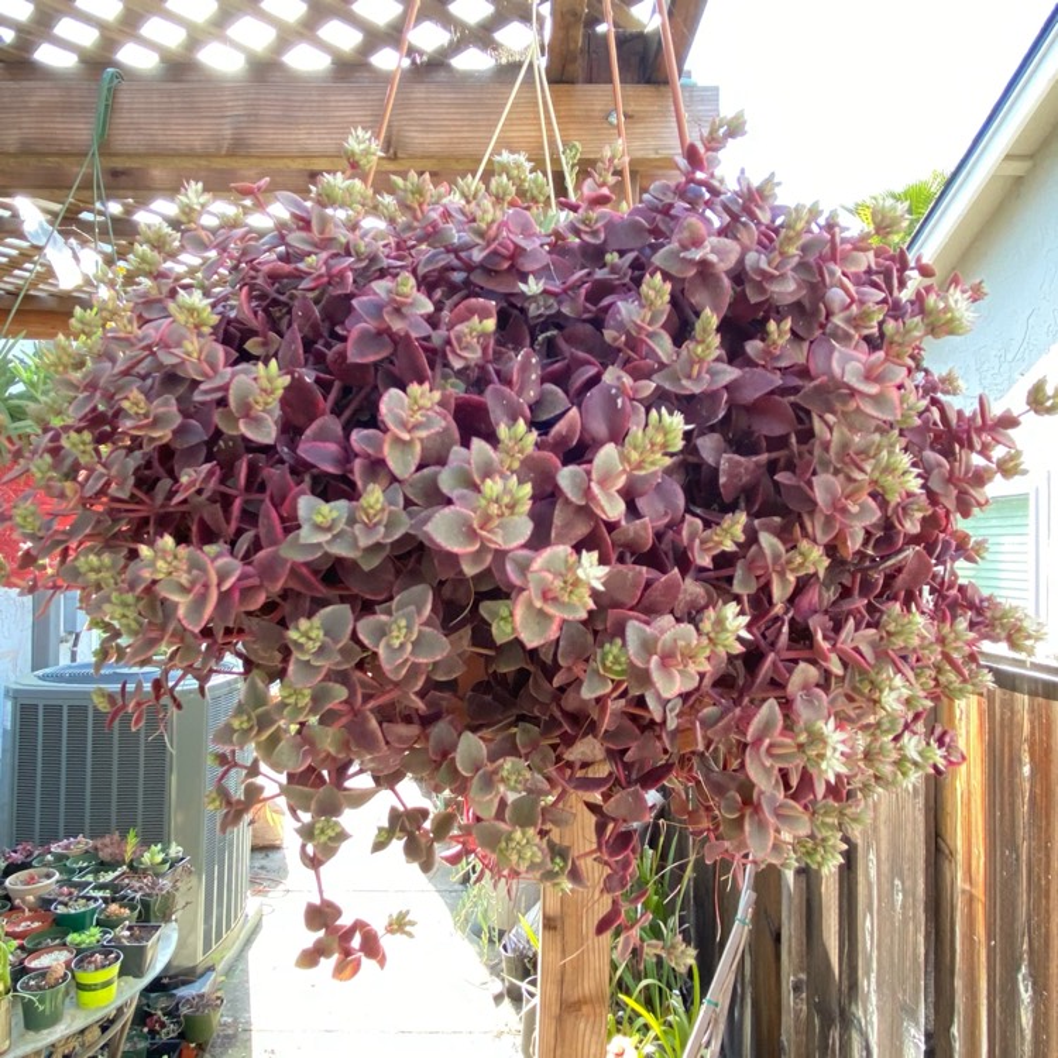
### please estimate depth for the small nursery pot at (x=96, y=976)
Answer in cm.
That's 226.5 centimeters.

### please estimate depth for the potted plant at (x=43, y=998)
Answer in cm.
That's 215.9 centimeters.

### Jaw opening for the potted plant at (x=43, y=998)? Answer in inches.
About 3.2 inches across.

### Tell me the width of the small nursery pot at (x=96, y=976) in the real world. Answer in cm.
Just about 7.9 centimeters.

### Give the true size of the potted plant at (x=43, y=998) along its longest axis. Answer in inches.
That's around 4.5 inches.

